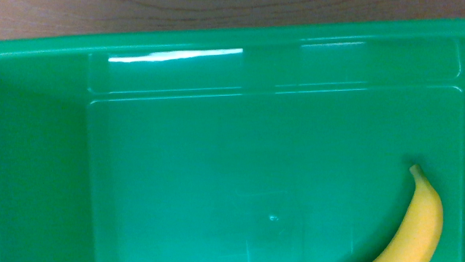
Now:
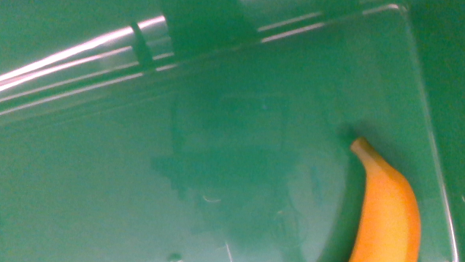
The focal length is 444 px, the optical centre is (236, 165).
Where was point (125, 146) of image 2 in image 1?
[263, 136]
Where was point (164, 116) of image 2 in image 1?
[292, 123]
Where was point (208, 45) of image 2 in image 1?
[331, 85]
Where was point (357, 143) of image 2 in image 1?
[414, 167]
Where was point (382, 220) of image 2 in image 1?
[419, 218]
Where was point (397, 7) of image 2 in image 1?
[457, 88]
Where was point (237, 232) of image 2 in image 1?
[320, 207]
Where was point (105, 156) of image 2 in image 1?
[249, 139]
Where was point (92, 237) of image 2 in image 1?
[228, 188]
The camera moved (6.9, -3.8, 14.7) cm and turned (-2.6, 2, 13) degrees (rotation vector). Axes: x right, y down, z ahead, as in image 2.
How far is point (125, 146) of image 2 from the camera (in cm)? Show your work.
Match in image 1: (263, 136)
Lens distortion: small
With the camera's turn undone = (263, 136) rotated by (2.6, -2, -13) degrees = (238, 112)
Disparity in x = 238 - 125 = 113 px
Pixels from centre = 238 - 236 = 2 px
Depth = (focal length * move right - pixels from centre * move ahead) / disparity = (444 * 6.9 - 2 * 14.7) / 113 = (3063.6 - 29.4) / 113 = 3034.2 / 113 = 26.9 cm
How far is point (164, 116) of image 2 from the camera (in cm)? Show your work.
Match in image 1: (292, 123)
Lens distortion: small
With the camera's turn undone = (292, 123) rotated by (2.6, -2, -13) degrees = (264, 93)
Disparity in x = 264 - 164 = 100 px
Pixels from centre = 264 - 236 = 28 px
Depth = (focal length * move right - pixels from centre * move ahead) / disparity = (444 * 6.9 - 28 * 14.7) / 100 = (3063.6 - 411.6) / 100 = 2652 / 100 = 26.5 cm
